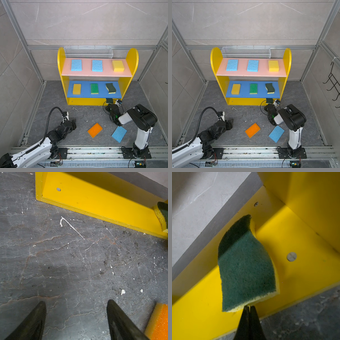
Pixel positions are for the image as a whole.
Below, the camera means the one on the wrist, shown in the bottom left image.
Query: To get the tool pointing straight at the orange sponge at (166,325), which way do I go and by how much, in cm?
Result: Right 16.5cm; down 10.6cm
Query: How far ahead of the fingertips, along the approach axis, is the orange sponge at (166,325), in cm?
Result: About 4.2cm
